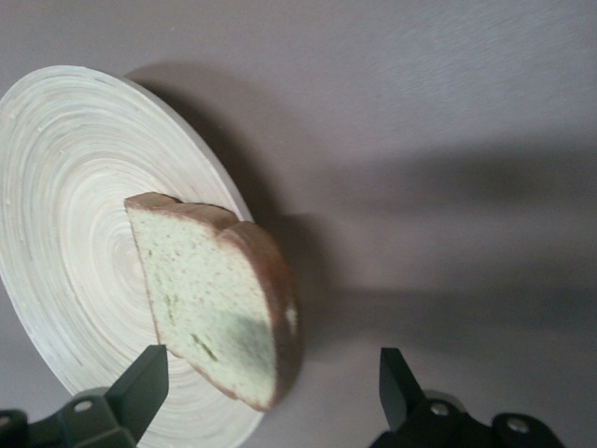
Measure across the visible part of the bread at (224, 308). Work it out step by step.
True size ~ 11.3 cm
Endpoints: (199, 204), (248, 404)
Apparent size = sqrt((248 - 199)**2 + (404 - 204)**2) = 206 px
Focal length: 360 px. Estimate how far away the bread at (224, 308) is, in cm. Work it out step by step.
Distance from the camera = focal length * true size / apparent size = 360 * 11.3 / 206 = 19.7 cm
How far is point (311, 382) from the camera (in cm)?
25.4
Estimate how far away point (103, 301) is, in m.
0.323
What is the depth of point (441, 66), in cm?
16.6
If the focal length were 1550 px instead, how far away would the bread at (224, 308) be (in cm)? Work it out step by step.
Distance from the camera = focal length * true size / apparent size = 1550 * 11.3 / 206 = 85.0 cm
